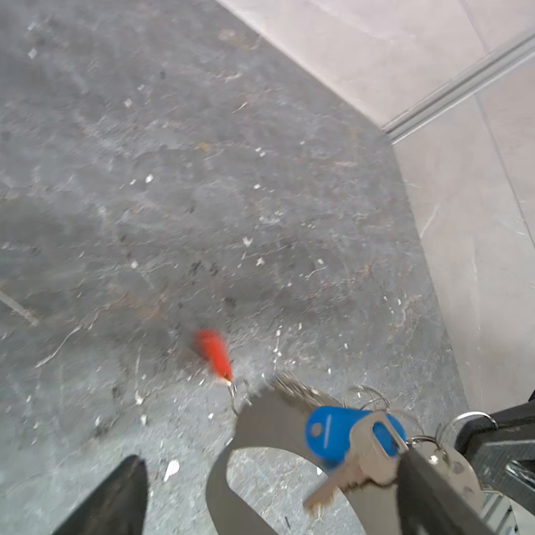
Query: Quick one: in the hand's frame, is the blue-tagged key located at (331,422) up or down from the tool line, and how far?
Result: 4.2 cm down.
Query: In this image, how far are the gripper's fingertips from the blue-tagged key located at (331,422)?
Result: 7.5 cm.
